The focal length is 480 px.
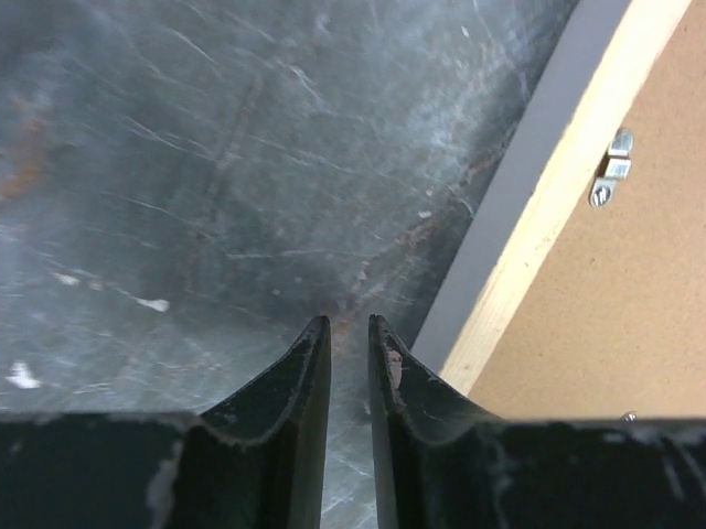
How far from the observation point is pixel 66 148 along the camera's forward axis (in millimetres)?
118

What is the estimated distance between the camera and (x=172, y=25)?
110 millimetres

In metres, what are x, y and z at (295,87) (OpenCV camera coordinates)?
(-0.015, -0.045, 0.122)

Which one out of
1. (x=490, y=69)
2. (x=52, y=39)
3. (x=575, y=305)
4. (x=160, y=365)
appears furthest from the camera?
(x=575, y=305)

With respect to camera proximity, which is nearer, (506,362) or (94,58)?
(94,58)

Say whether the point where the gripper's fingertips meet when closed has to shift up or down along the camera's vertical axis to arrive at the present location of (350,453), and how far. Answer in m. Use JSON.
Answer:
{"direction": "down", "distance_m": 0.056}

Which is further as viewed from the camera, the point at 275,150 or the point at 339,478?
the point at 339,478

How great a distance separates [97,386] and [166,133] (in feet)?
0.281

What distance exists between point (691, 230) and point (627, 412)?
91mm

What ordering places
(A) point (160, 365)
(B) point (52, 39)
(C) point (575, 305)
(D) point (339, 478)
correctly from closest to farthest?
(B) point (52, 39) < (A) point (160, 365) < (C) point (575, 305) < (D) point (339, 478)

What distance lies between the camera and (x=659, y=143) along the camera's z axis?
14.9 cm

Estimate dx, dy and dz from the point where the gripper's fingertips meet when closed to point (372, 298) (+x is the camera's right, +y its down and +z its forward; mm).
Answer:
(8, -8, 8)

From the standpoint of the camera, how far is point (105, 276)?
13.5cm

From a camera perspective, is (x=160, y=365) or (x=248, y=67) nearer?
(x=248, y=67)

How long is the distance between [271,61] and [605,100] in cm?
8.4

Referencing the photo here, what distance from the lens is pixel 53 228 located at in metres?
0.126

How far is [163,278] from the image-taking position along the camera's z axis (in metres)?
0.139

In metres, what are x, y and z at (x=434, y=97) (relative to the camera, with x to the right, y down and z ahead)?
(0.022, -0.046, 0.130)

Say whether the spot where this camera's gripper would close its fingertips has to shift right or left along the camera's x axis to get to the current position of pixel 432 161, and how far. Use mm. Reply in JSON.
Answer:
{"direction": "right", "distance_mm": 25}

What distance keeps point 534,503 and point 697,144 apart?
0.167m

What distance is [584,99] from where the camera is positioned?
11.8 centimetres

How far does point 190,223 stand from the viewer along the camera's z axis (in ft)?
0.436

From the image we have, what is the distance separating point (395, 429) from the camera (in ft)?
0.223

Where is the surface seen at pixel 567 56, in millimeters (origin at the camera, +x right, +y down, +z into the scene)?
(57, -56, 126)

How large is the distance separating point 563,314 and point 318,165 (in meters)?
0.107

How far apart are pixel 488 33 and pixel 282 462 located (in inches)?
4.69

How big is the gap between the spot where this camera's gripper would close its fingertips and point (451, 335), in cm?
3.3
